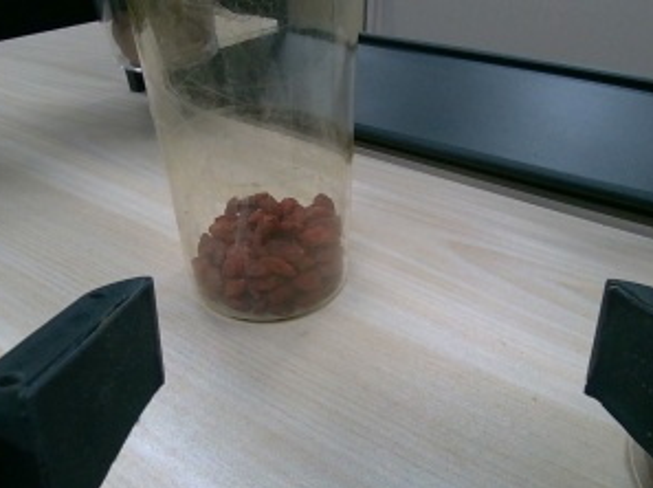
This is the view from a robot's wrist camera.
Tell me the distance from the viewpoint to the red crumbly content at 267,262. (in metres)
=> It's 0.164 metres away.
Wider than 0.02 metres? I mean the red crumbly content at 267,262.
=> Yes
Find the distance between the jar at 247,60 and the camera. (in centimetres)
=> Approximately 12.7 centimetres.
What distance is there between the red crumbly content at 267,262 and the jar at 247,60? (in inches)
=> About 2.6 inches apart.
